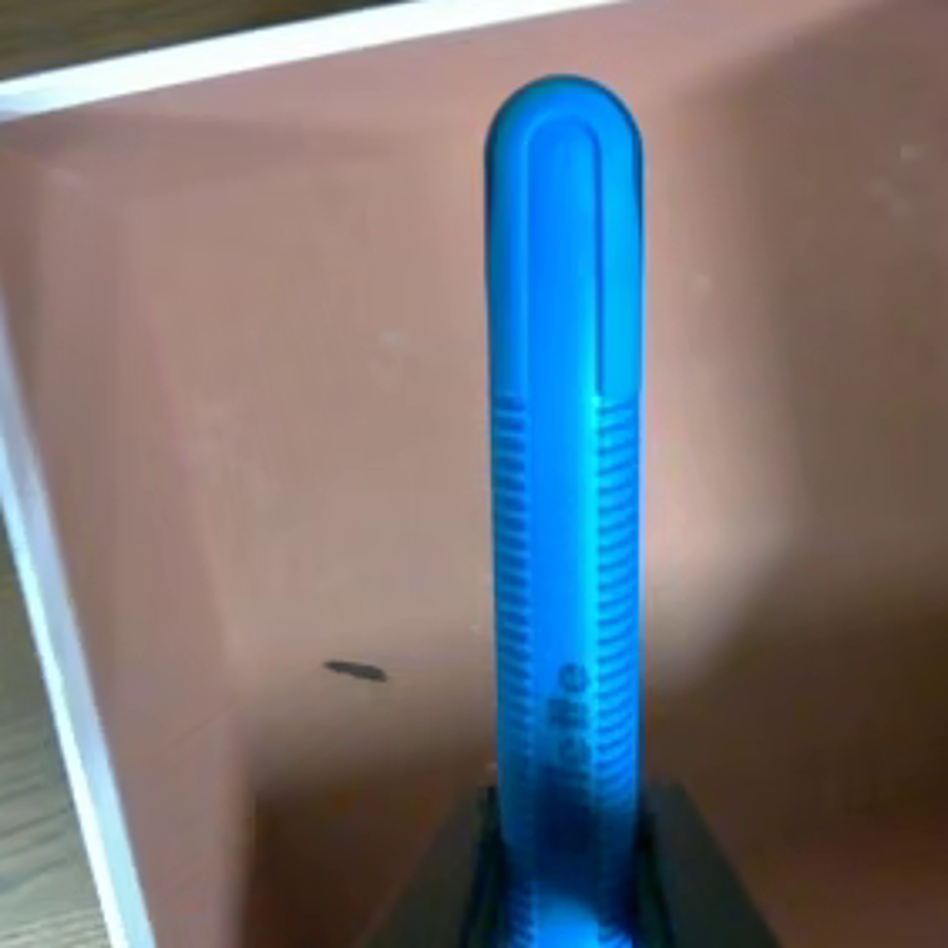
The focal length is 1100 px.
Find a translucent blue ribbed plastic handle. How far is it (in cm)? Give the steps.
Pixel: (566, 203)
Endpoints: (495, 566), (637, 566)
Span in the image = 637 − 495 = 142 px
Actual span ≈ 1.0 cm
Distance = focal length × actual span ÷ span in the image = 1100 × 1.0 ÷ 142 = 7.7 cm
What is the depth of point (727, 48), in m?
0.229
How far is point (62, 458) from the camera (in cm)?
18.1
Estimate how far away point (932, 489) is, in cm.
27.1
